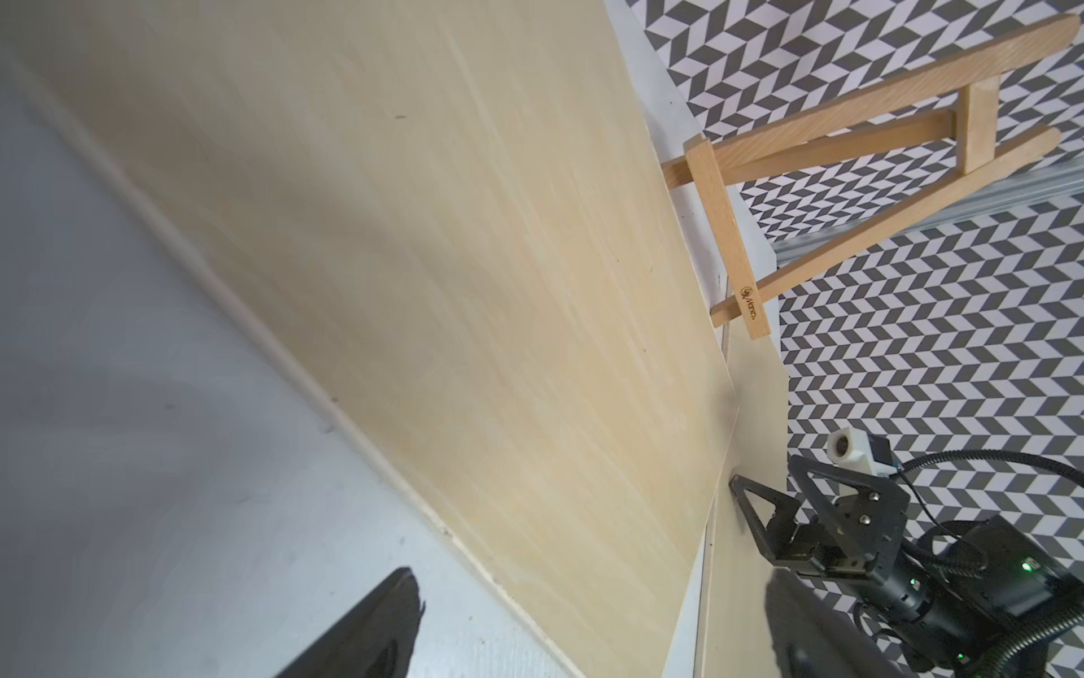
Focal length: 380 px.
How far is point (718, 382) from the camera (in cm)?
41.9
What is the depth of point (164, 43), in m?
0.104
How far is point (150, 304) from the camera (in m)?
0.104
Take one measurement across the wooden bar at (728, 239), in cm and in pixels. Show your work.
Real size ≈ 20.0 cm
Edges: (694, 137), (761, 336)
Size in the image = √((761 − 694)² + (336 − 137)²) = 210 px
